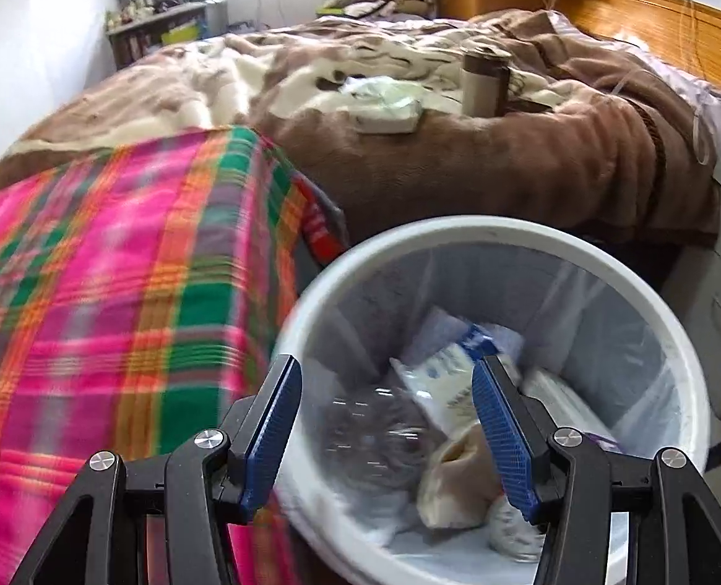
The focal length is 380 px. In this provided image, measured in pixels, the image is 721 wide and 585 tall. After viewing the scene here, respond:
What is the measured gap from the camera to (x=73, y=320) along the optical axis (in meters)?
0.21

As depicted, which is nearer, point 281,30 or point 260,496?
point 260,496

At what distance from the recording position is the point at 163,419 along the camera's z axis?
0.17m

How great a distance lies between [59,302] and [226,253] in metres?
0.14

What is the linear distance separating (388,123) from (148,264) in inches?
15.55

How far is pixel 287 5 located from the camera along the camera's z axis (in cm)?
195.0

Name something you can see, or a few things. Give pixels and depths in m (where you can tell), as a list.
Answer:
- clear plastic bottle (374, 436)
- white-blue wrapper (448, 374): 0.226 m
- white trash bin (609, 263): 0.220 m

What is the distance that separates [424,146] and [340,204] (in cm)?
14.6

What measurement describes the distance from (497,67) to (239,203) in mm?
481

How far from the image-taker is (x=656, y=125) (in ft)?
1.71

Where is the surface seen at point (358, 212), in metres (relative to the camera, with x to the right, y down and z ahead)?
(-0.004, -0.109, 0.512)

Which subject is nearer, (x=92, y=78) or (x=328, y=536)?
(x=328, y=536)

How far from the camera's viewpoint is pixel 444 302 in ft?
0.94

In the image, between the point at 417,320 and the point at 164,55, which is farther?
the point at 164,55

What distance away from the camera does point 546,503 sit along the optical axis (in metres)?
0.06

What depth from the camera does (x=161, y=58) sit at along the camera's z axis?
1080mm

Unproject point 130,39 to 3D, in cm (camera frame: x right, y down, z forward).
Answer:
(-144.7, -151.5, 163.9)

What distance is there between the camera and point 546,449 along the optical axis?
72 millimetres
